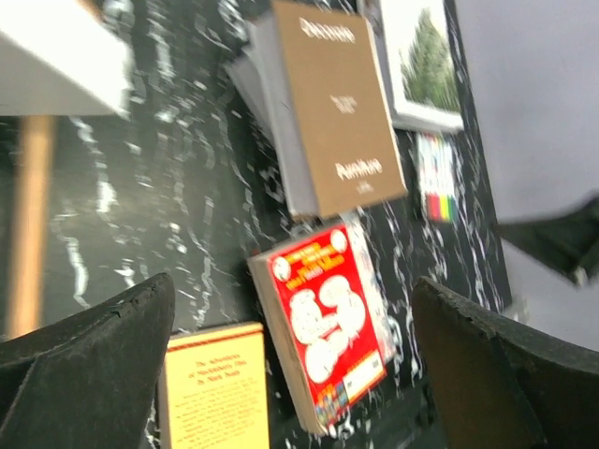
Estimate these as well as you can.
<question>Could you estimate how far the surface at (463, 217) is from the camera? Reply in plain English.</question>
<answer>I'd say 73.5 centimetres.</answer>
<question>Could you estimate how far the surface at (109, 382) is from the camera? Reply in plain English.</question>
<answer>I'd say 9.5 centimetres.</answer>
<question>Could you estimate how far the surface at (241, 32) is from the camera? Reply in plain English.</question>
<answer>I'd say 46.5 centimetres.</answer>
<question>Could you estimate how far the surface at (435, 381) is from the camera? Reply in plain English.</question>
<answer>I'd say 11.9 centimetres.</answer>
